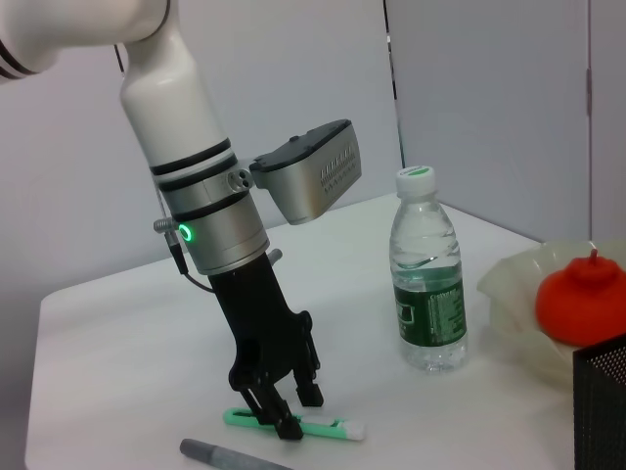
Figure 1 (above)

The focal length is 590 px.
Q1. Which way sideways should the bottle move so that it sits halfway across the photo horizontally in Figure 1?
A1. Left.

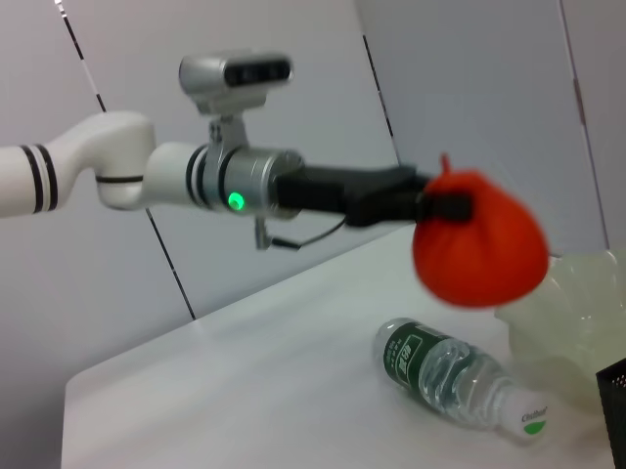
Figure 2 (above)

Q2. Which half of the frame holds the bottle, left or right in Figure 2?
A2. Right.

